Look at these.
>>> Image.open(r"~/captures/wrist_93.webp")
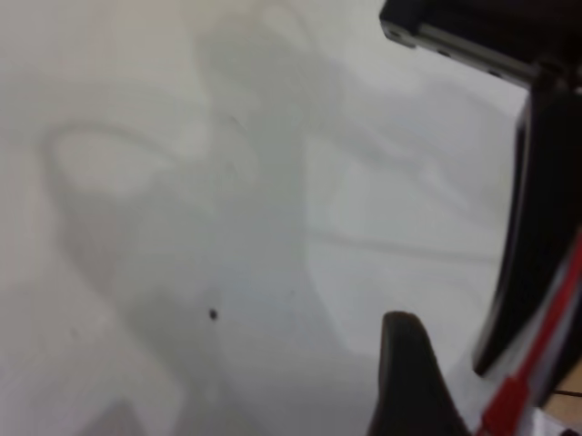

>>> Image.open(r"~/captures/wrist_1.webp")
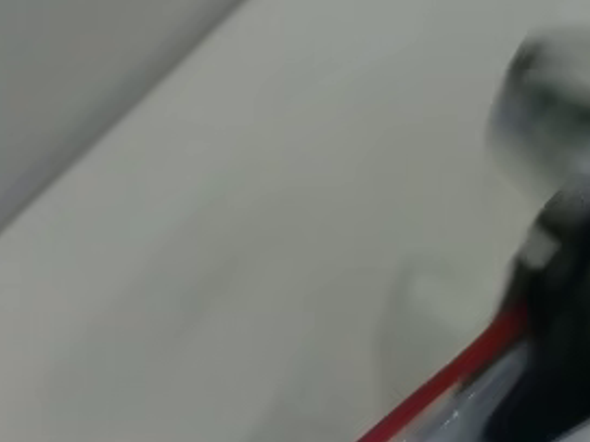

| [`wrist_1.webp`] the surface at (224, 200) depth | 0.63 meters |
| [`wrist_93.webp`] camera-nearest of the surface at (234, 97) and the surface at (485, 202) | The surface at (234, 97) |
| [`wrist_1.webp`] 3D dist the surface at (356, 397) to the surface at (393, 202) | 0.12 meters |
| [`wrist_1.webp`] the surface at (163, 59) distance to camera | 0.67 meters |
